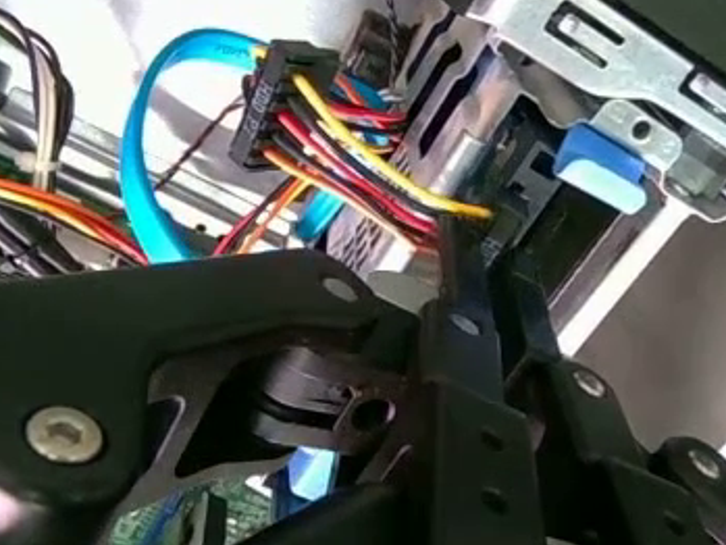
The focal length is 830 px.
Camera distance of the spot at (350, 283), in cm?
12 cm.
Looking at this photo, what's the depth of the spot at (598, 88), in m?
0.13 m.
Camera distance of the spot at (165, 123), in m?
0.30 m.
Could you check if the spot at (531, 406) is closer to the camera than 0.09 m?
No.
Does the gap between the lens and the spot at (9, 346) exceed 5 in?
No.
